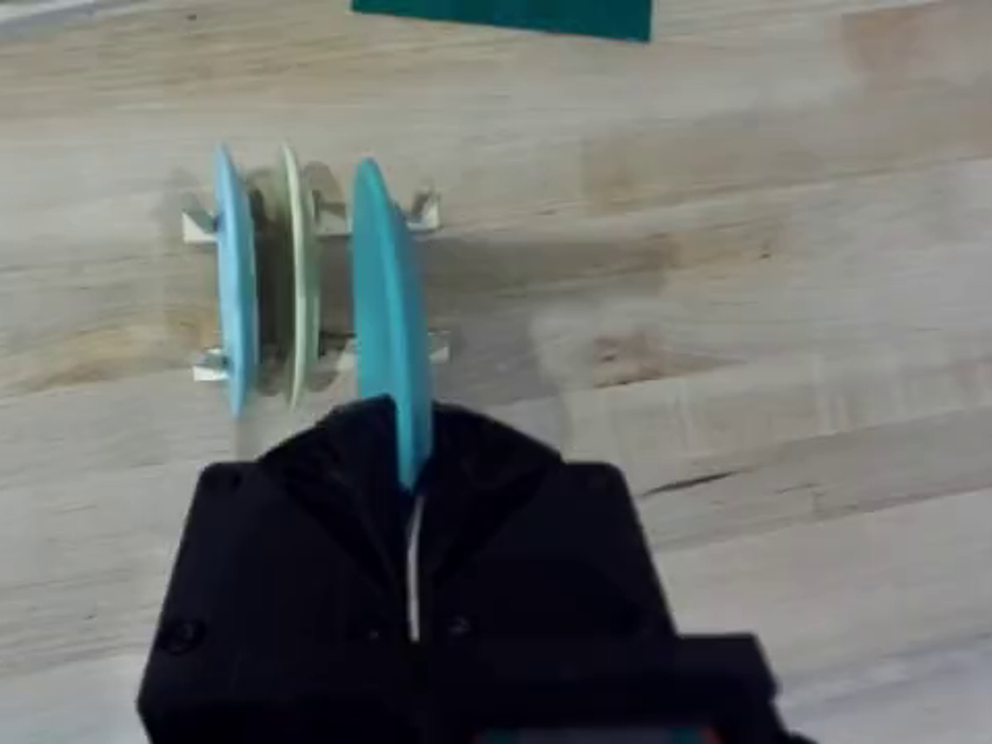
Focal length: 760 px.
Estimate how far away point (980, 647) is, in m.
0.417
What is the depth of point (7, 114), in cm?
37.7
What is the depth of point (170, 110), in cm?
38.5
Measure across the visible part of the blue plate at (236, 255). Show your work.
Physical size ≈ 9.9 cm
Edge pixels: (232, 161), (242, 409)
Size in pixels = √((242 - 232)² + (409 - 161)²) = 248 px
